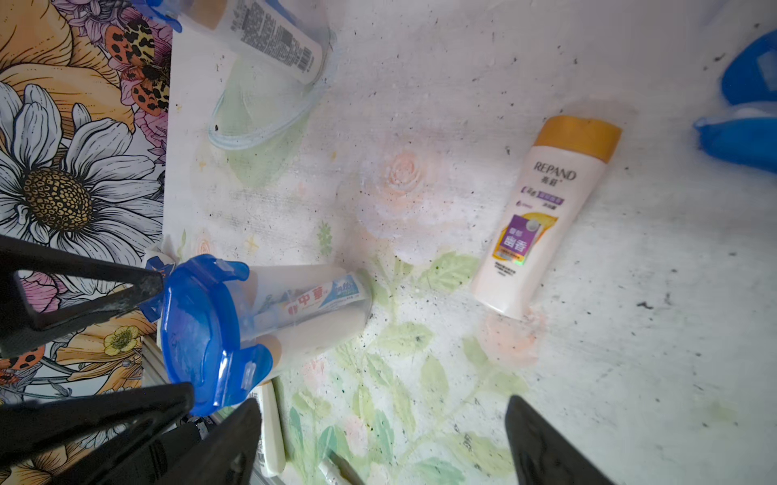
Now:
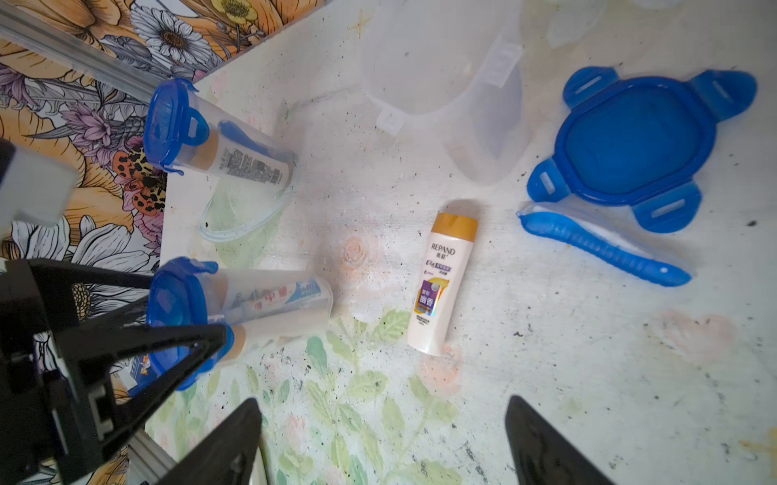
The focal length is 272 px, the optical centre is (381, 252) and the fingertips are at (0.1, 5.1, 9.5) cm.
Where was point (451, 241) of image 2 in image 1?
[572, 159]
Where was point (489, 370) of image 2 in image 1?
[585, 346]
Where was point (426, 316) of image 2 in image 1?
[512, 265]
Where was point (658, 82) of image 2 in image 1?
out of view
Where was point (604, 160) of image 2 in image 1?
out of view
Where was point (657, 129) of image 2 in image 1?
out of view
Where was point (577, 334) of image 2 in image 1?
[753, 318]
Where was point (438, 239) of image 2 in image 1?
[549, 156]
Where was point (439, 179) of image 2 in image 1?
[555, 67]
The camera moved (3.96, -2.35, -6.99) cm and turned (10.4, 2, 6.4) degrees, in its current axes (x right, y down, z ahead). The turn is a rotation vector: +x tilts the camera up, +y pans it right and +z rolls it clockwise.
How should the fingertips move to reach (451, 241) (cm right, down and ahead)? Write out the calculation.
In image 1: (572, 159)
Lens distortion: small
Corrected for the turn = (572, 159) rotated by (-10.4, -2, -6.4) degrees = (541, 194)
Shift in x = 541 - 451 = 90 px
Pixels from centre = 541 - 381 = 160 px
Depth = (focal length * move right - pixels from centre * move ahead) / shift = (272 * 3.96 - 160 * (-6.99)) / 90 = (1077.12 - (-1118.4)) / 90 = 2195.52 / 90 = 24.4 cm
Right of the camera = (x - centre x) * depth / focal length = (451 - 381) * 24.4 / 272 = 6.3 cm
Down from the camera = (y - centre y) * depth / focal length = (241 - 252) * 24.4 / 272 = -1.0 cm
From the fingertips = (right, down, depth) - fingertips = (6.3, -1.0, 24.4) - (0.1, 5.1, 9.5) = (6.2, -6.1, 14.9) cm
If I closed now, would that point be between the fingertips? no
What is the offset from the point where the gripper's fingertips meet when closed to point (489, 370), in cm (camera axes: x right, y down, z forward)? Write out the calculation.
In image 1: (585, 346)
Lens distortion: small
Corrected for the turn = (585, 346) rotated by (-10.4, -2, -6.4) degrees = (597, 377)
Shift in x = 597 - 489 = 108 px
Pixels from centre = 597 - 381 = 216 px
Depth = (focal length * move right - pixels from centre * move ahead) / shift = (272 * 3.96 - 216 * (-6.99)) / 108 = (1077.12 - (-1509.84)) / 108 = 2586.96 / 108 = 24.0 cm
Right of the camera ≈ 9.6 cm
Down from the camera ≈ 9.7 cm
From the fingertips = (right, down, depth) - fingertips = (9.6, 9.7, 24.0) - (0.1, 5.1, 9.5) = (9.5, 4.6, 14.5) cm
If I closed now, would that point be between the fingertips? no
